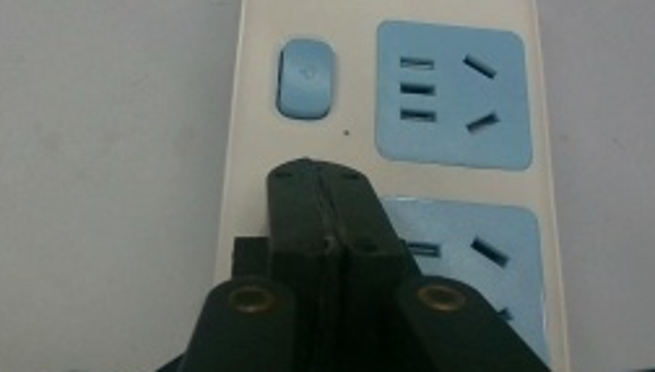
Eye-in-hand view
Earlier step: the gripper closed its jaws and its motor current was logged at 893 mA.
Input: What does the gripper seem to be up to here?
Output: It seems to be reaching toward the switch on a power strip, perhaps to press it.
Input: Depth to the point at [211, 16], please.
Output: 158 millimetres, roughly.
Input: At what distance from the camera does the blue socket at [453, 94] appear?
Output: Approximately 128 millimetres.
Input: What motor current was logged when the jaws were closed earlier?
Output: 893 mA
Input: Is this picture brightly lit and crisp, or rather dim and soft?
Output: It is rather dim and a little soft.
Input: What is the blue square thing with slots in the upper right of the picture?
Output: An electrical socket
